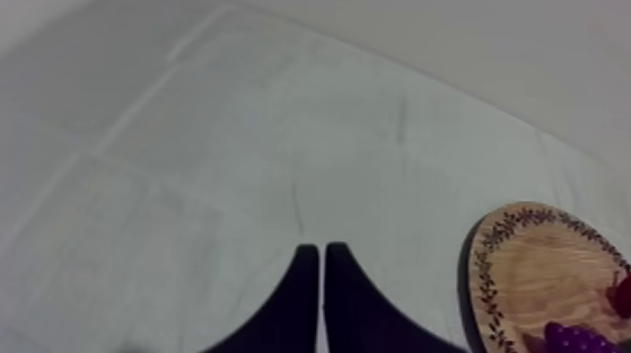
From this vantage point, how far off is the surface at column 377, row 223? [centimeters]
Depth: 40.0 centimeters.
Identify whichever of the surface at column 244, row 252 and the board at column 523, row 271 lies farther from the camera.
The board at column 523, row 271 is more distant.
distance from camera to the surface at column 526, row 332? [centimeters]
Roughly 33.2 centimeters from the viewpoint.
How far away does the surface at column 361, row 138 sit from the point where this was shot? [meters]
Close to 0.487 meters.
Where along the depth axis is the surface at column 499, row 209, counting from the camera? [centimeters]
Its depth is about 44.5 centimeters.
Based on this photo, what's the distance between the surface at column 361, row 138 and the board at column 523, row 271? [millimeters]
227 millimeters or so.
